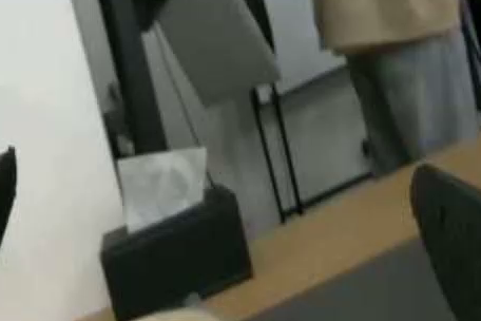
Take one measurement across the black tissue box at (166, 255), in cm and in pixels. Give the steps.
Physical span ≈ 19.1 cm
Opposite edges: (106, 275), (243, 231)
Span in the image = √((243 - 106)² + (275 - 231)²) = 144 px
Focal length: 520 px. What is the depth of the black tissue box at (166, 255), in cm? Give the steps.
Distance = focal length × physical span / span in the image = 520 × 19.1 / 144 = 69.0 cm
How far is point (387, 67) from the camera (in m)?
1.33
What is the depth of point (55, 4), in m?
0.88
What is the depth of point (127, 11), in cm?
101.7
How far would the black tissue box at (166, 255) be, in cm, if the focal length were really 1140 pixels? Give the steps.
Distance = focal length × physical span / span in the image = 1140 × 19.1 / 144 = 151.2 cm
